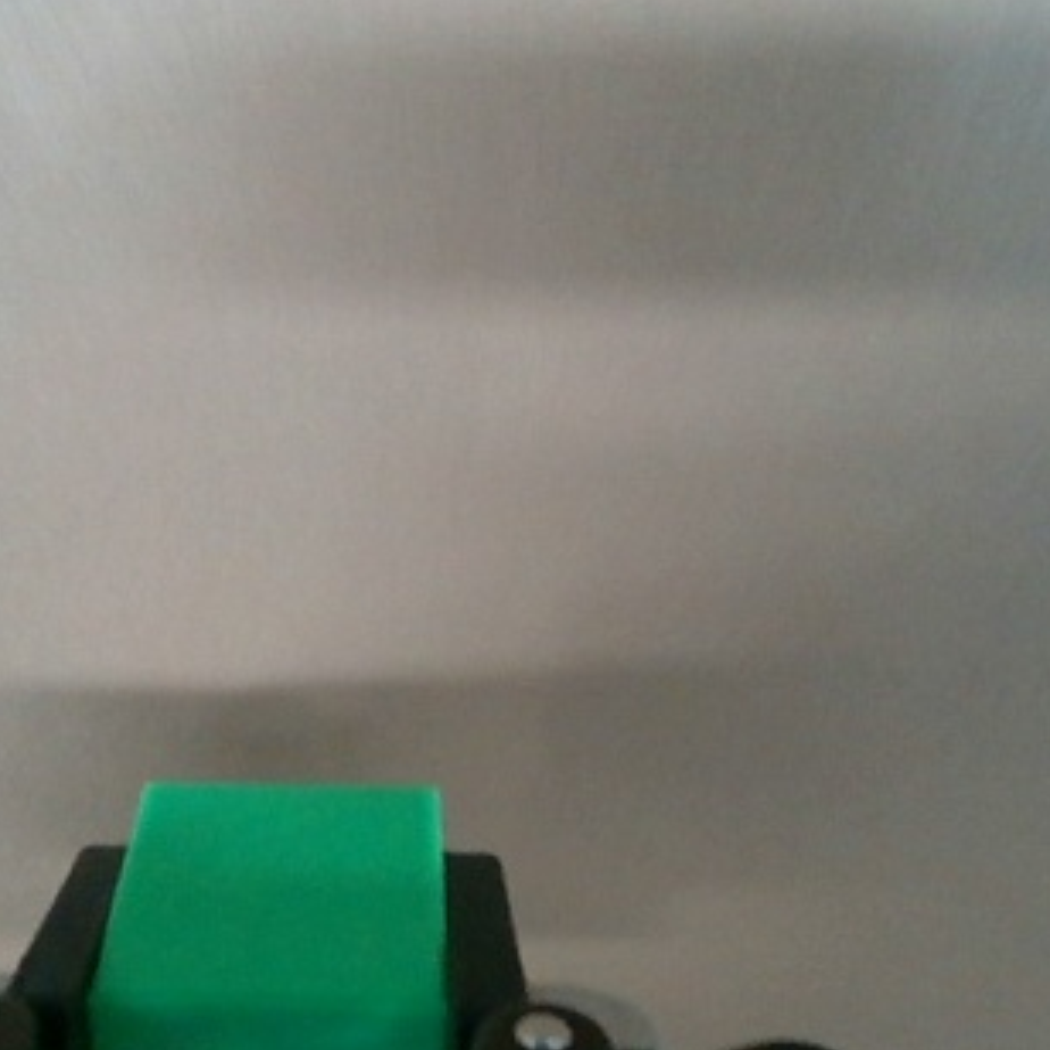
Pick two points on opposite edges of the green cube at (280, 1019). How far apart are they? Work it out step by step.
Physical size: about 3.3 cm
Endpoints: (93, 1019), (448, 1019)
Size in pixels = 448 - 93 = 355 px
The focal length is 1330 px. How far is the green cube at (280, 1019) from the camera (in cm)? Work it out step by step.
Depth = focal length * physical size / size in pixels = 1330 * 3.3 / 355 = 12.4 cm
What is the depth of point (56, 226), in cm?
16.4
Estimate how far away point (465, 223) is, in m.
0.162
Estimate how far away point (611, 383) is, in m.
0.167
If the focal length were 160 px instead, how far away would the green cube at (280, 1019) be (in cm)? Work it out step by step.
Depth = focal length * physical size / size in pixels = 160 * 3.3 / 355 = 1.5 cm
